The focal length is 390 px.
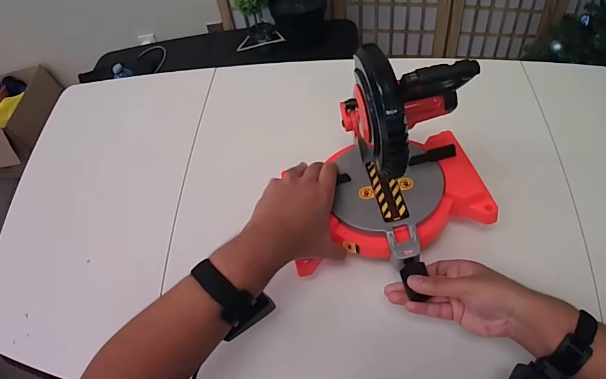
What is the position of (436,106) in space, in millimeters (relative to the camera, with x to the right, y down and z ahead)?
(135, -83, 374)

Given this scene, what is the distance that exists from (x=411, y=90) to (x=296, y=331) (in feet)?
1.012

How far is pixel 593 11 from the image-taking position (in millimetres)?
941

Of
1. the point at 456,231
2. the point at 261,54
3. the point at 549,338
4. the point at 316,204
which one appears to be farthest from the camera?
the point at 261,54

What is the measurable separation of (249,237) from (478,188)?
0.920ft

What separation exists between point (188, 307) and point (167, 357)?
0.052 m

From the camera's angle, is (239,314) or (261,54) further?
(261,54)

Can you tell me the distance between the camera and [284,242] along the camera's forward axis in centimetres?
39.2

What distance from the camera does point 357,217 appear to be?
0.460 m

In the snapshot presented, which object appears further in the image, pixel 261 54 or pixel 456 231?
pixel 261 54

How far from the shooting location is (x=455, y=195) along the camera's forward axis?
45.2 cm

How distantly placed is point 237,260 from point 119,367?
0.155 m

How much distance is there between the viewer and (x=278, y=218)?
39.6cm

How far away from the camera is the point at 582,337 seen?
0.286 meters

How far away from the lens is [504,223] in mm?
484

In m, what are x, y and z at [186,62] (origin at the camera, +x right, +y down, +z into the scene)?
(-0.390, -0.410, 1.212)

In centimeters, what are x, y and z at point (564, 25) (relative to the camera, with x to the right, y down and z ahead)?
(90.8, -56.3, 106.2)

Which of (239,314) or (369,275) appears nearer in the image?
(239,314)

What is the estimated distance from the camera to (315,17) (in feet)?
3.852

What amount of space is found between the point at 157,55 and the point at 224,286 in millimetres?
1180

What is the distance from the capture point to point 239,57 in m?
1.179

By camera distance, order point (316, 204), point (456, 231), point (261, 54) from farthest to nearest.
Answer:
1. point (261, 54)
2. point (456, 231)
3. point (316, 204)

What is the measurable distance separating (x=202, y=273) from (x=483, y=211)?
0.332m
